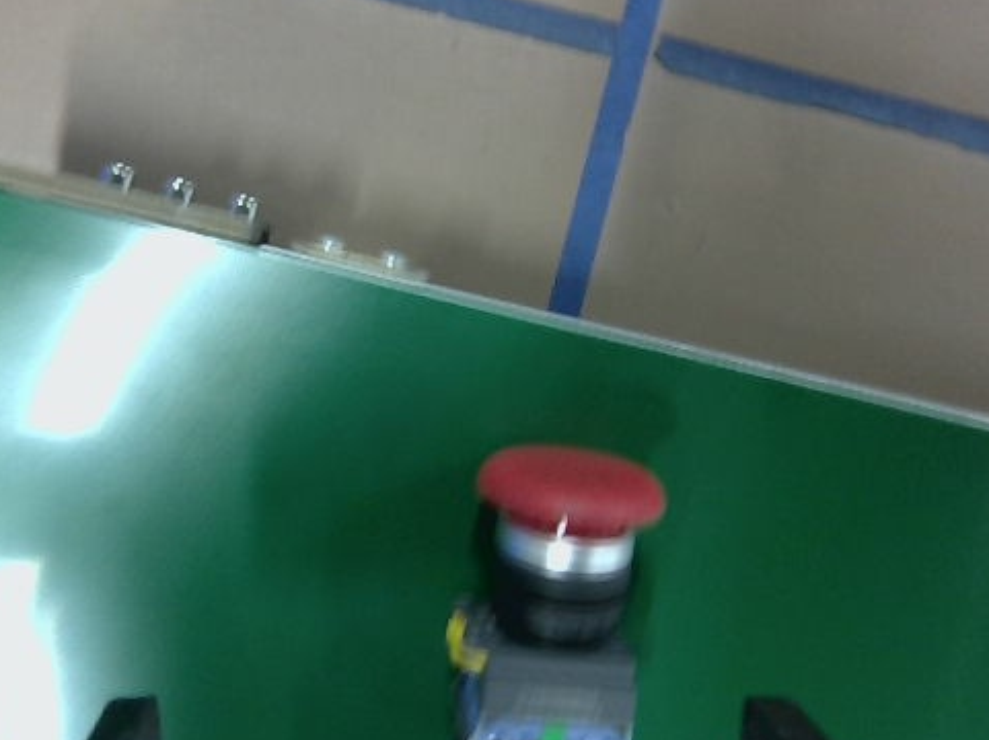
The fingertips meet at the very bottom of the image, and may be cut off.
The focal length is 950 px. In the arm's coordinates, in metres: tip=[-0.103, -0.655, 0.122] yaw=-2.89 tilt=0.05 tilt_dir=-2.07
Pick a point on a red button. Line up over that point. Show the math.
Red button: pixel (537, 484)
Spot straight below the gripper: (431, 596)
Gap right in the picture ≈ 0.024 m
Gap up in the picture ≈ 0.028 m
Picture right, in the arm's axes = (cos(yaw), sin(yaw)) = (cos(-2.89), sin(-2.89)) = (-0.969, -0.249)
Picture up, in the arm's axes = (-sin(yaw), cos(yaw)) = (0.249, -0.969)
Move = gap right × picture right + gap up × picture up = 0.024 × (-0.969, -0.249) + 0.028 × (0.249, -0.969) = (-0.016, -0.033) m
New position = tip + move = (-0.103, -0.655) + (-0.016, -0.033) = (-0.119, -0.688) m
Distance to move = √((-0.016)² + (-0.033)²) = 0.037 m
Already lined up (within 0.02 m)? 0.037 ≥ 0.02, so no
